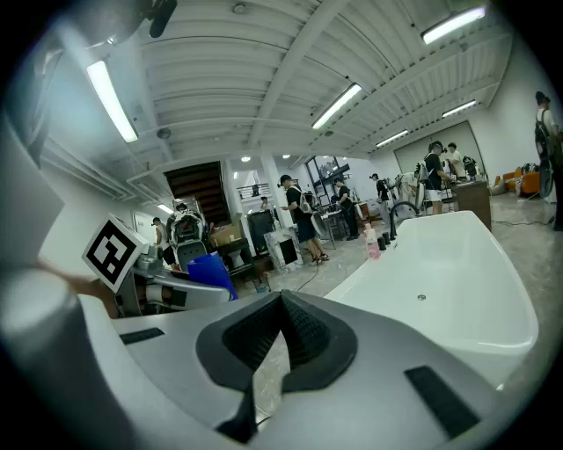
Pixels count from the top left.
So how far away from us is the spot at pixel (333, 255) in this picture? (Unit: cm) 248.9 cm
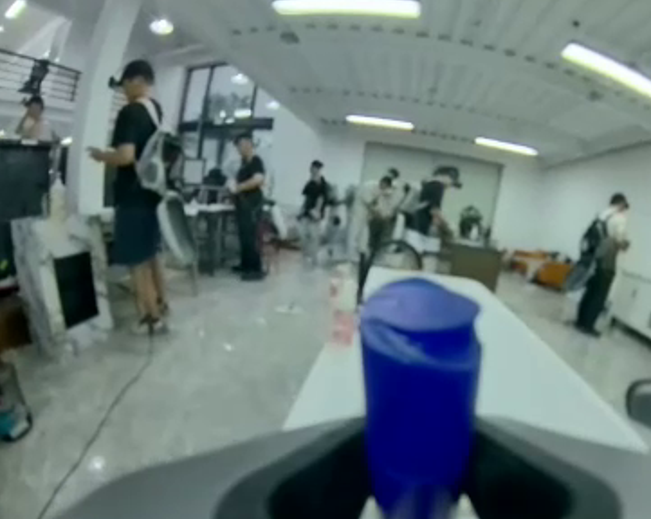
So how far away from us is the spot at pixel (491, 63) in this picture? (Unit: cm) 220.0 cm
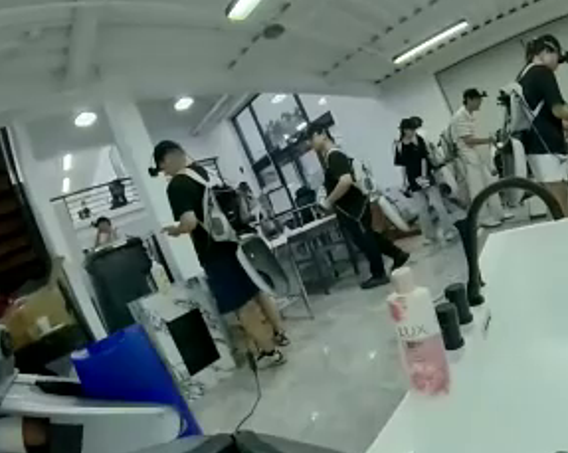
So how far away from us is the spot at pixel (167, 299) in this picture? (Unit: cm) 185.5 cm
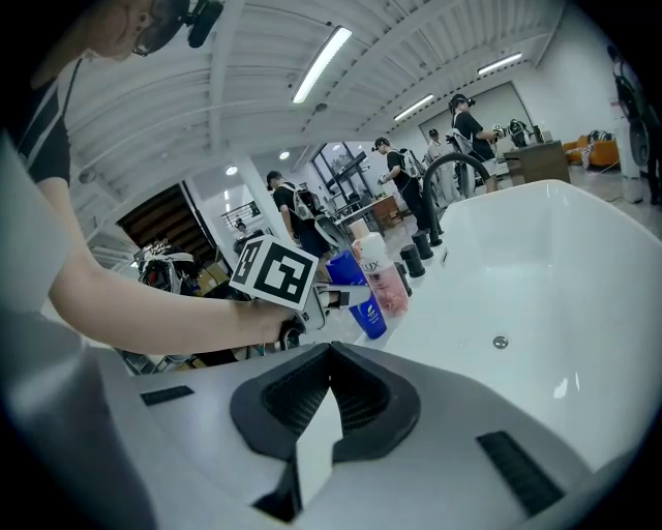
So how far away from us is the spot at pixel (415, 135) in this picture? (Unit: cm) 377.5 cm
